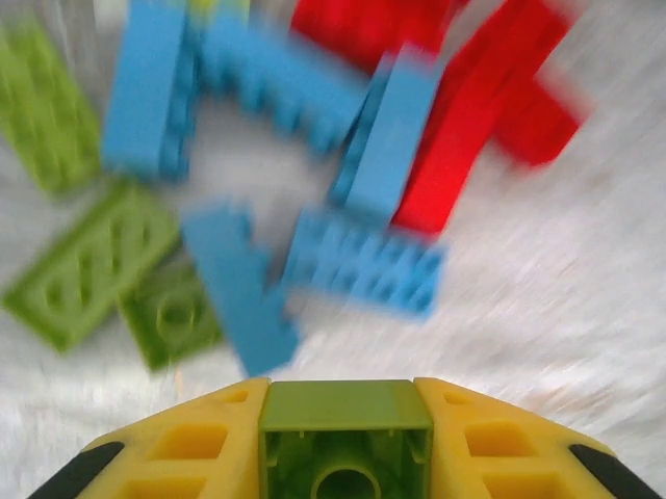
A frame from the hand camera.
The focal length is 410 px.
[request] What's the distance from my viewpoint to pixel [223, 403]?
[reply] The depth is 7.7 cm.
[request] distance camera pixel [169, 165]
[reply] Looks like 14.6 cm.
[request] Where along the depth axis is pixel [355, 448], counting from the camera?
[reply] Estimated at 7.8 cm.
